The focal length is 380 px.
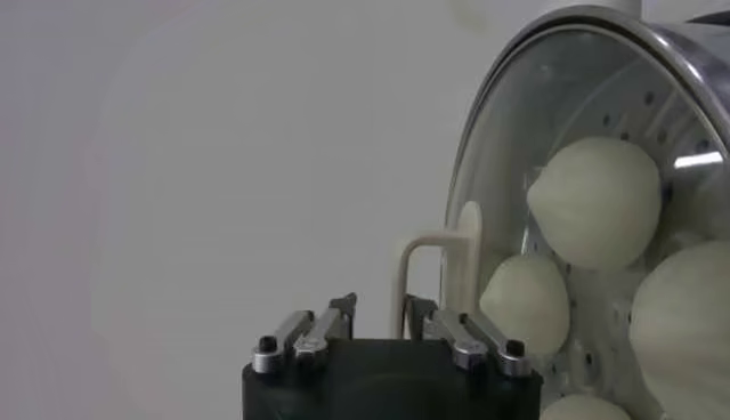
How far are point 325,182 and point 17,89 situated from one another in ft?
1.469

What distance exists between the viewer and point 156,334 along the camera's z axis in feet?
1.799

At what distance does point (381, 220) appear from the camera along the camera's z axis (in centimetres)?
55.5

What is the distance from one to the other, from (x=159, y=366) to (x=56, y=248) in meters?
0.227

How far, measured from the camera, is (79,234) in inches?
21.14

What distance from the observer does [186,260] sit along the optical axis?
54.4 cm

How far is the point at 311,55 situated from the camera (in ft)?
1.760

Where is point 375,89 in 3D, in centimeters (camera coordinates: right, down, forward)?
(1.3, -17.6, 54.3)

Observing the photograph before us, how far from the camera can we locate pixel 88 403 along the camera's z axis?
54.6 centimetres

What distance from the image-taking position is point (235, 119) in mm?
538

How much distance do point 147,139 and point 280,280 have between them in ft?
0.908

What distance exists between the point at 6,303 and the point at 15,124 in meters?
0.254

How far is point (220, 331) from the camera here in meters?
0.553

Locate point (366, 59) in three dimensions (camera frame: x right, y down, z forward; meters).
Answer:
(0.000, -0.218, 0.539)

